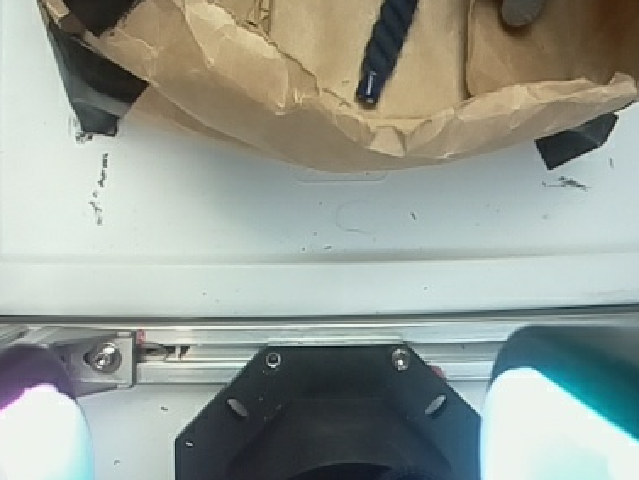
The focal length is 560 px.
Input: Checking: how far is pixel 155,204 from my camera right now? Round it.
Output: 11 inches
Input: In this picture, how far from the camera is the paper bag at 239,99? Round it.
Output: 6 inches
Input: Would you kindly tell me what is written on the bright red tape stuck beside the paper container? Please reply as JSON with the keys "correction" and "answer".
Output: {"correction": "The tape beside the paper container is black, not bright red.", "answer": "No writing can be seen on the tape."}
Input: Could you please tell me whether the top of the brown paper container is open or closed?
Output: Open
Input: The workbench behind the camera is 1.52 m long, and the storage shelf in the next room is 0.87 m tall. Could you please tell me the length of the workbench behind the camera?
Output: The workbench behind the camera is 1.52 m long.
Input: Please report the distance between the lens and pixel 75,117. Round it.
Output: 11 inches
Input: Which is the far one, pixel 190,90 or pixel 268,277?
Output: pixel 268,277
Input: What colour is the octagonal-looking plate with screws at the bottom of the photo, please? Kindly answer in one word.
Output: Black
